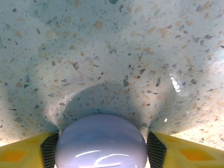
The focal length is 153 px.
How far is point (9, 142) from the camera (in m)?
0.094
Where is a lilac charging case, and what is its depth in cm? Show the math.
Position in the image: (101, 144)
Edges: (56, 145), (146, 145)
Apparent size = 146 - 56 = 90 px
True size ~ 4.7 cm
Distance = focal length * true size / apparent size = 153 * 4.7 / 90 = 8.0 cm
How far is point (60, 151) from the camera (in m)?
0.077
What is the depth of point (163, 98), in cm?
8.1
